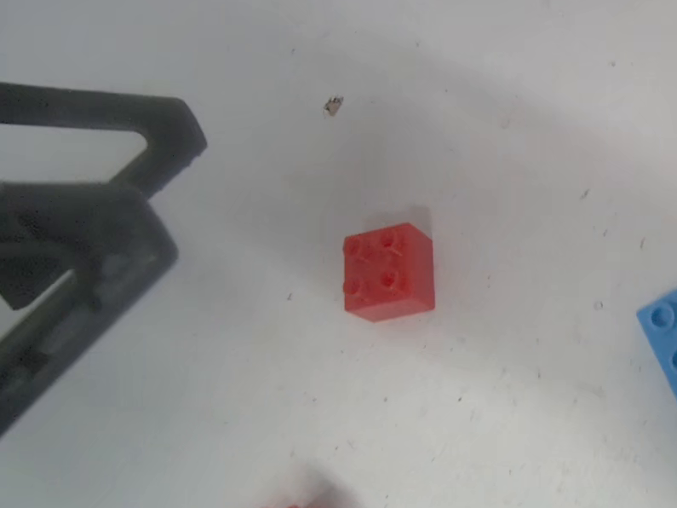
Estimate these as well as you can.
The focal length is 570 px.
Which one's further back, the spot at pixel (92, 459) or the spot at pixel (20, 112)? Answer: the spot at pixel (92, 459)
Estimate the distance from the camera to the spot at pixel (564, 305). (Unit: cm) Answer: 21.2 centimetres
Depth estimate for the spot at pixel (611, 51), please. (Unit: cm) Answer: 23.3 centimetres
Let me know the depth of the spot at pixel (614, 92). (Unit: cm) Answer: 22.7 centimetres
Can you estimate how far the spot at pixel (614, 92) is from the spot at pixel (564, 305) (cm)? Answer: 9.0 centimetres
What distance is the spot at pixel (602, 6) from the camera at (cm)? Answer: 24.2 centimetres
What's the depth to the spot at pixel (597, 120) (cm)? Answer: 22.7 centimetres
